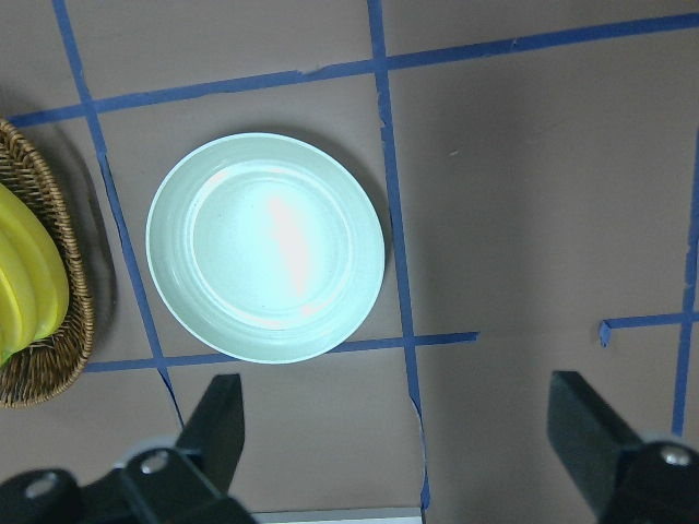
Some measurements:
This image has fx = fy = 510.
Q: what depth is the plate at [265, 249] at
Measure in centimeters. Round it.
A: Around 43 centimetres
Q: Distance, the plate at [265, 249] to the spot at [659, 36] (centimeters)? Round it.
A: Around 34 centimetres
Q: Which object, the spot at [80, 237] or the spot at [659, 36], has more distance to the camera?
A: The spot at [80, 237]
